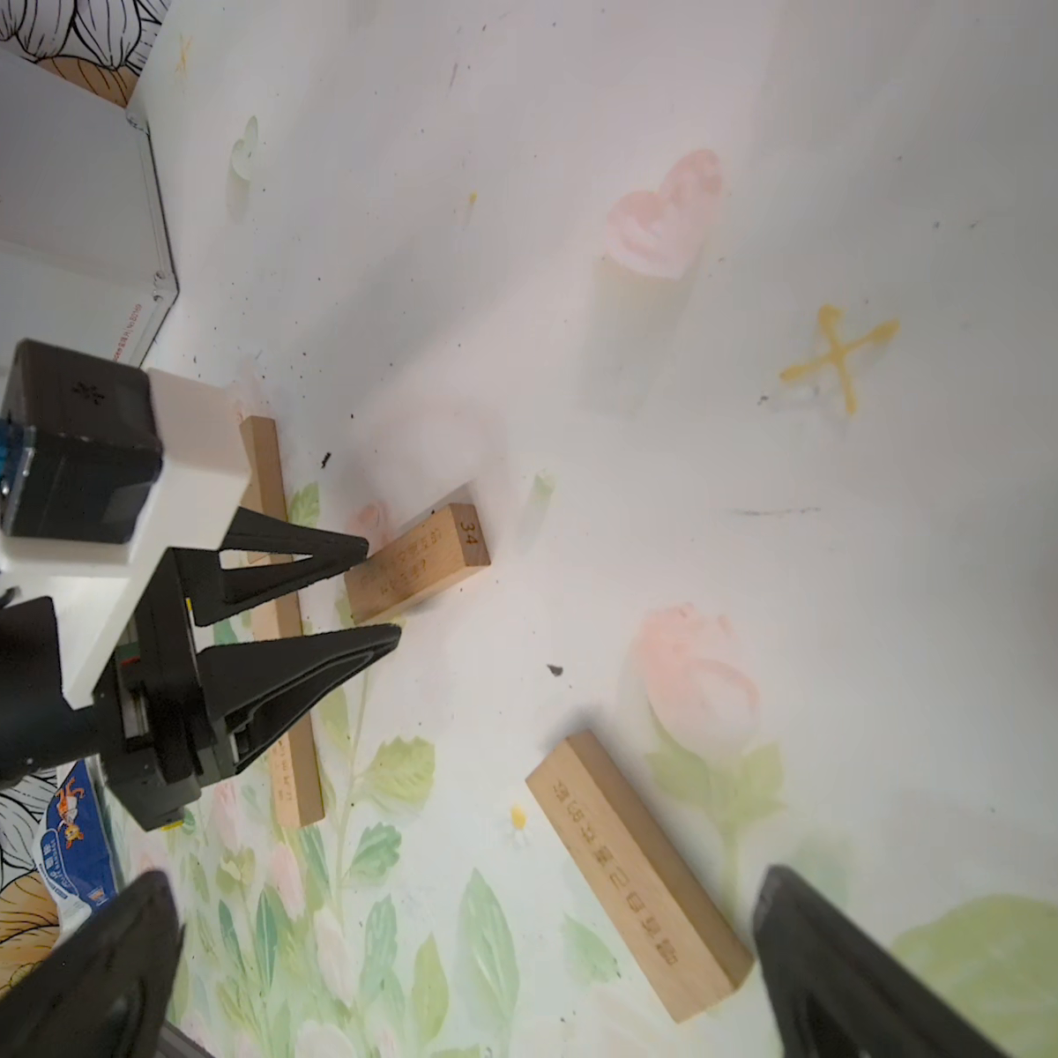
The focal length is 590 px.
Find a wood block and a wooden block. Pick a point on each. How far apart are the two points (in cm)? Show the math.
Wood block: at (287, 762), depth ≈ 31.4 cm
Wooden block: at (693, 957), depth ≈ 16.6 cm
Gap across the image ≈ 15.7 cm
Depth gap = 31.4 - 16.6 = 14.8 cm
Total distance = √(gap across the image² + depth gap²) = √(15.7² + 14.8²) = 21.6 cm
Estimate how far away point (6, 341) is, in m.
0.425
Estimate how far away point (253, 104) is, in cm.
35.8
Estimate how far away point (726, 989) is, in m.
0.160
